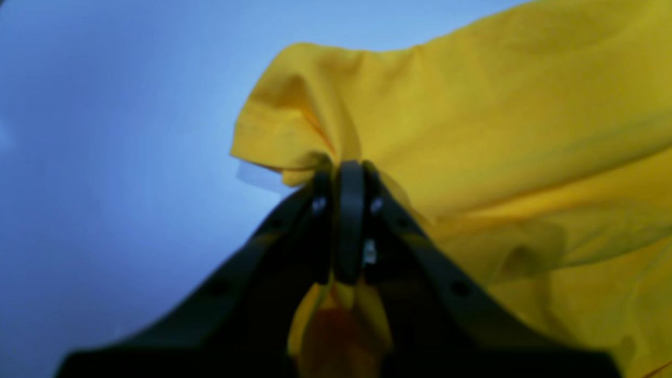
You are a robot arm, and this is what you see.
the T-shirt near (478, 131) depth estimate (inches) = 5.2
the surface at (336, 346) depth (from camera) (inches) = 5.0
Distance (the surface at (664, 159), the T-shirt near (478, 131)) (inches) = 3.2
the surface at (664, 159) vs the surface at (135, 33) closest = surface at (664, 159)
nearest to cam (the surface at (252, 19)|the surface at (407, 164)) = surface at (407, 164)
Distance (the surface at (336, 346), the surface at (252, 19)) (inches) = 6.5
